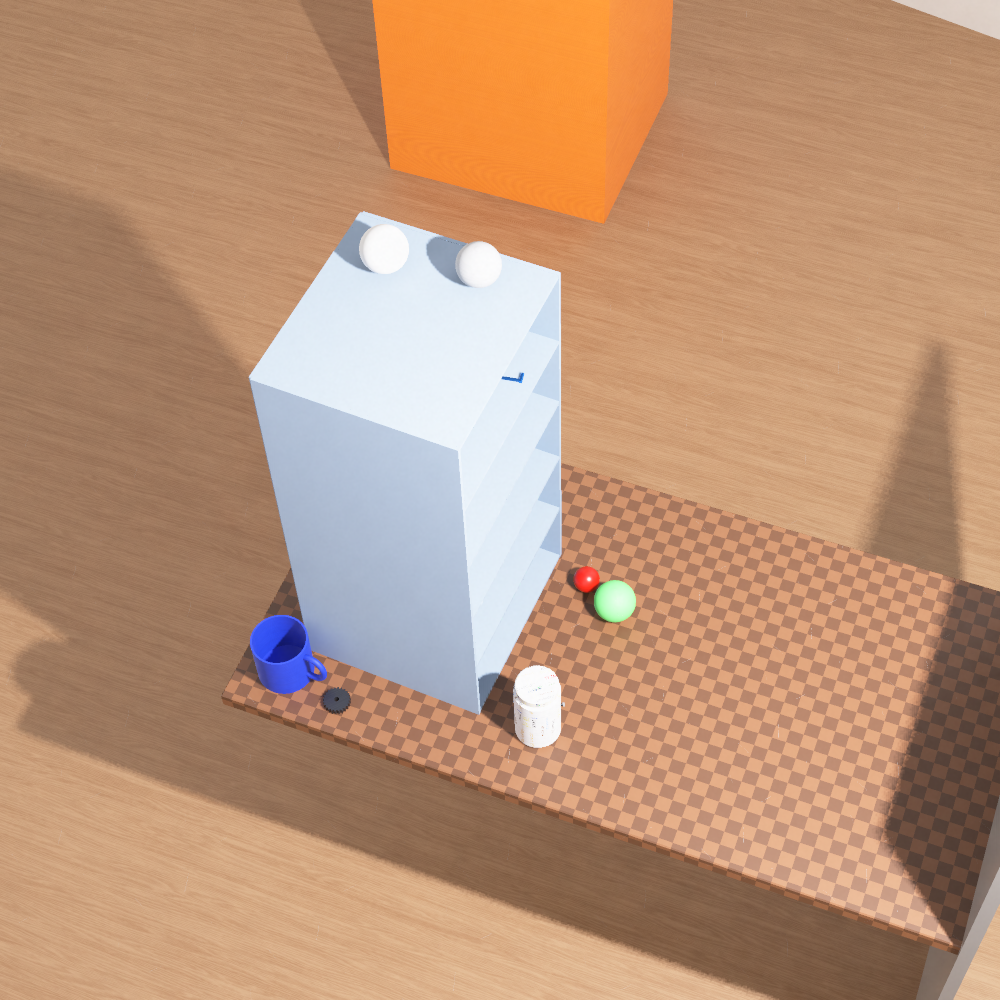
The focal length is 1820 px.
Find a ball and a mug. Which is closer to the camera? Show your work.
Ball: at (478, 264), depth ≈ 239.0 cm
Mug: at (284, 655), depth ≈ 290.2 cm
Comparison: 239.0 < 290.2
Closer: ball
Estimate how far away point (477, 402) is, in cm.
232.4
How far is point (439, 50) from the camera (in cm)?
417.9
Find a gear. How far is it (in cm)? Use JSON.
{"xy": [335, 704], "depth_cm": 284.0}
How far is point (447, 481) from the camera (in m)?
2.35
